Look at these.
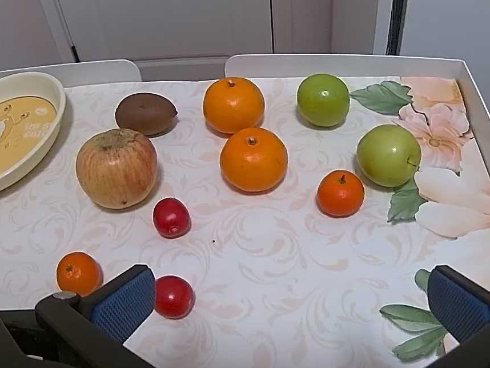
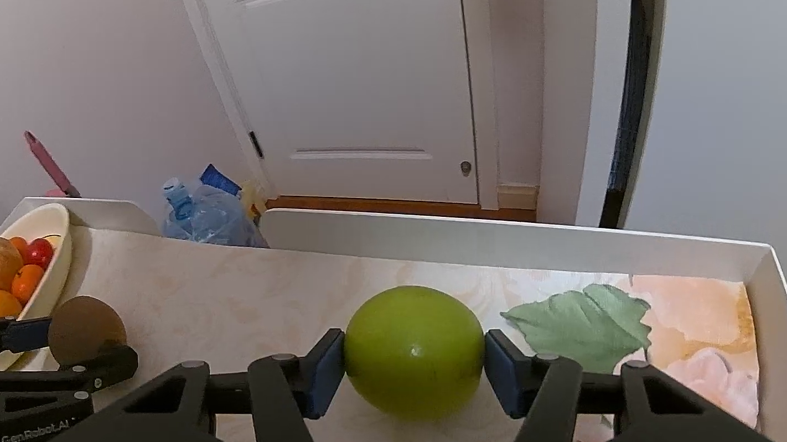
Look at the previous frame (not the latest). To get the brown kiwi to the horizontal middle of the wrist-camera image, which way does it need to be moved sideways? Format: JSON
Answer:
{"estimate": "right"}
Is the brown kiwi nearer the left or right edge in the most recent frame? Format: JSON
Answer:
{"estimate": "left"}
